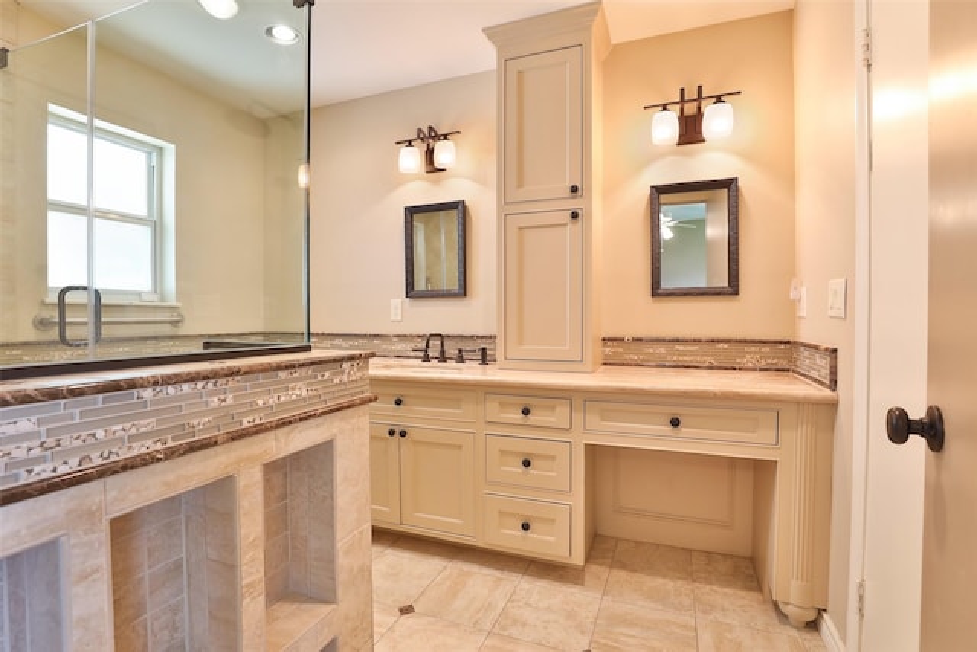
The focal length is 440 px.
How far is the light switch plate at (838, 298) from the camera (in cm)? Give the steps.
Opposite edges: (837, 278), (836, 318)
Real size ≈ 13.4 cm
Size in pixels = √((837 - 836)² + (318 - 278)²) = 40 px
Distance from the camera = focal length · real size / size in pixels = 440 · 13.4 / 40 = 147.4 cm
